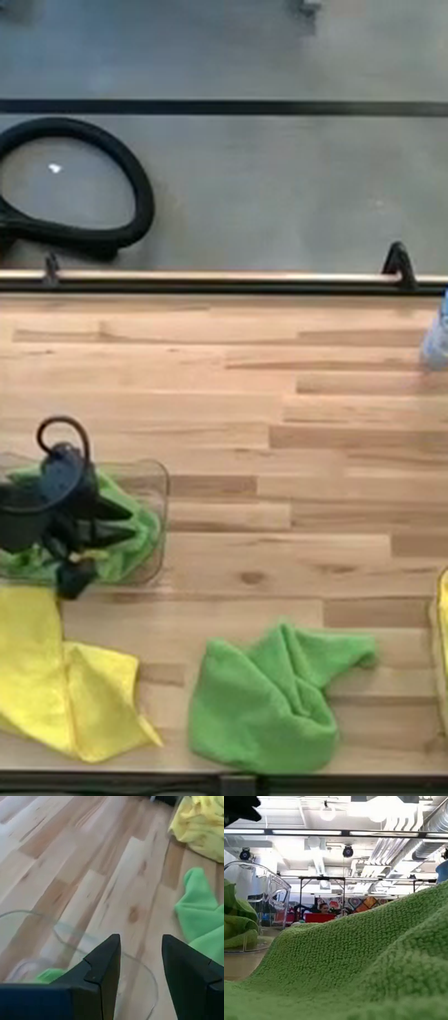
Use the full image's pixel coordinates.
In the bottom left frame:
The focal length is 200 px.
Measured along the approach axis, the fingertips are short of the loose green towel at x=223, y=926 by 21.5 cm.
To center on the loose green towel at x=223, y=926, the arm must translate right.
